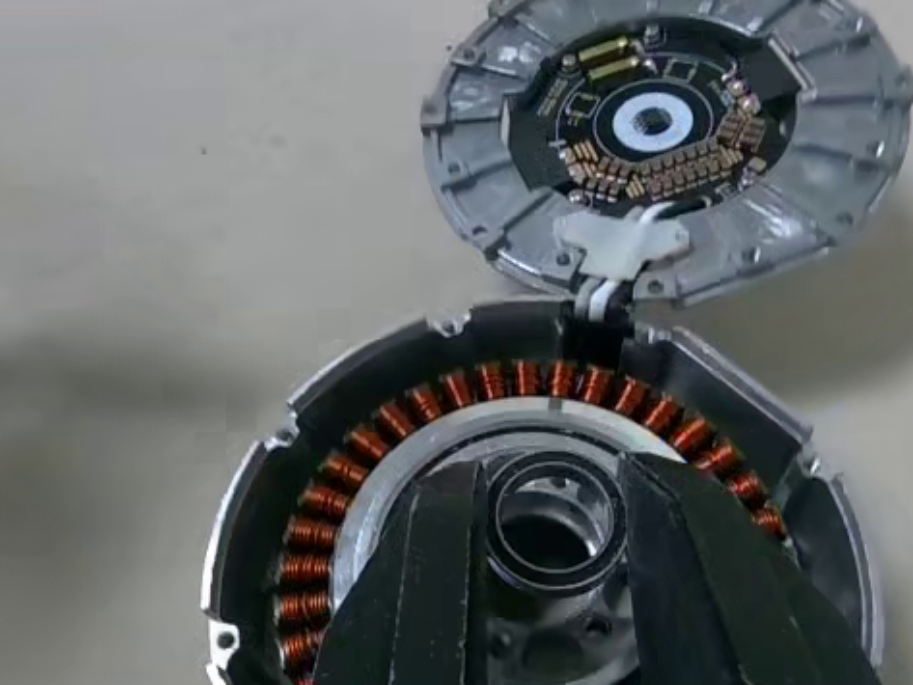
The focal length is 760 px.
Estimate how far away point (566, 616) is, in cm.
10.1
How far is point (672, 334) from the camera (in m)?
0.13
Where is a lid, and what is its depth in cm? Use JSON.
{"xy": [668, 126], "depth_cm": 14.8}
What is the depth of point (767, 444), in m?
0.12
